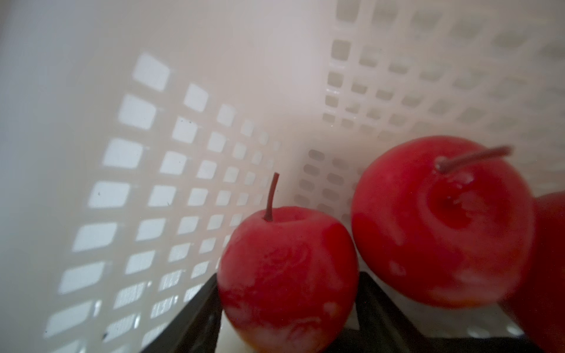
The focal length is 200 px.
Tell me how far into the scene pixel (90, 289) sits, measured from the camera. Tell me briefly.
From the viewpoint of this photo, pixel (90, 289) is 5.1 centimeters away.
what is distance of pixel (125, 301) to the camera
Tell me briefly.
Looking through the camera, pixel (125, 301) is about 6.1 centimeters away.
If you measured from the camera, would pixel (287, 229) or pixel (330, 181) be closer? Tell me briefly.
Looking at pixel (287, 229) and pixel (330, 181), the camera sits closer to pixel (287, 229).
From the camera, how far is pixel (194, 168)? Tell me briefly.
The range from the camera to pixel (194, 168) is 6.8 centimeters.
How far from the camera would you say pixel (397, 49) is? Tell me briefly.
In this image, the depth of pixel (397, 49) is roughly 6.3 centimeters.
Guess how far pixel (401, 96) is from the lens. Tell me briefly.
Seen from the camera, pixel (401, 96) lies at a depth of 7.8 centimeters.
